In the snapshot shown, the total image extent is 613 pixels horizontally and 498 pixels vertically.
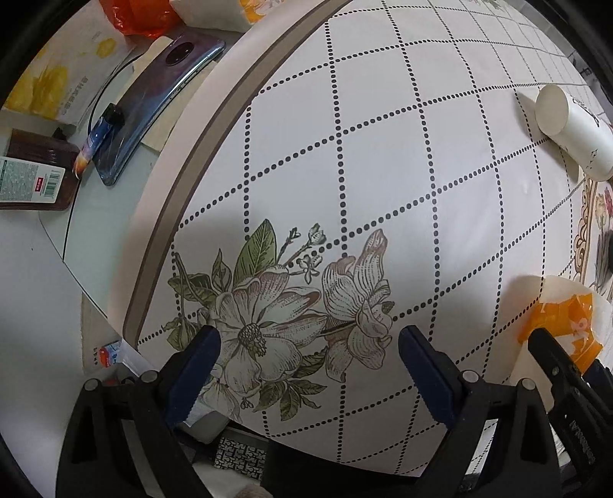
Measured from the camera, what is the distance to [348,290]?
13.7 cm

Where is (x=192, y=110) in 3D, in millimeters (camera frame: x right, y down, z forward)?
(-86, -110, 133)

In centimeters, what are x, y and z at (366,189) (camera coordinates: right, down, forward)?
(3.4, -4.2, 13.2)

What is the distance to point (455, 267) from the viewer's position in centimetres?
13.0

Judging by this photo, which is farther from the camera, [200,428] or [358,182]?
[200,428]

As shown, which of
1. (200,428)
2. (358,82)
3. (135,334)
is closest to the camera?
(358,82)

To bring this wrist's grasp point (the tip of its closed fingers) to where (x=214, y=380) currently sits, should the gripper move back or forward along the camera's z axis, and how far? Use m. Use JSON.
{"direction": "forward", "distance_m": 0.022}

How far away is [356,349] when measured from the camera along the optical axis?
14.1cm

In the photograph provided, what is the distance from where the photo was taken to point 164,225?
14.6 cm

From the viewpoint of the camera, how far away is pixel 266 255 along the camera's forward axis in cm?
14.0

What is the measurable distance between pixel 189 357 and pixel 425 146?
0.173 m

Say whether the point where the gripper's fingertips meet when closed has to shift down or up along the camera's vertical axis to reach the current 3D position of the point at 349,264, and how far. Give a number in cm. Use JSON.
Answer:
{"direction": "up", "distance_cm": 3.2}

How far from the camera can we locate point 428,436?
0.468 ft

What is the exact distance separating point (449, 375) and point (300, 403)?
0.116 metres

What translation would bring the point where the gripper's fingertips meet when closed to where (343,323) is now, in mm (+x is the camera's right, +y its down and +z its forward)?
(22, 4, 9)

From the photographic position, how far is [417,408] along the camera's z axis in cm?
14.1

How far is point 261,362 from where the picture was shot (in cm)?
14.8

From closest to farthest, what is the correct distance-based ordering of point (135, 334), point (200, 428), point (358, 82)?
1. point (358, 82)
2. point (135, 334)
3. point (200, 428)

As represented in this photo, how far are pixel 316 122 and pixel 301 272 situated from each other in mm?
95

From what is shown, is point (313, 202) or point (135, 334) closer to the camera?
point (313, 202)

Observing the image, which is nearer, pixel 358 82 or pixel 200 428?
pixel 358 82

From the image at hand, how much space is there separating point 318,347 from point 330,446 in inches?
3.92

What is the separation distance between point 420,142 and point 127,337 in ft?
0.913

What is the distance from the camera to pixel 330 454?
0.491ft

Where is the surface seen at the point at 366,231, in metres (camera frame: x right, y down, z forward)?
(0.034, -0.017, 0.134)

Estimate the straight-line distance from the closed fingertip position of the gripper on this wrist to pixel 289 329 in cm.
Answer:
2.0

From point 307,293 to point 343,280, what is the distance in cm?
2.3
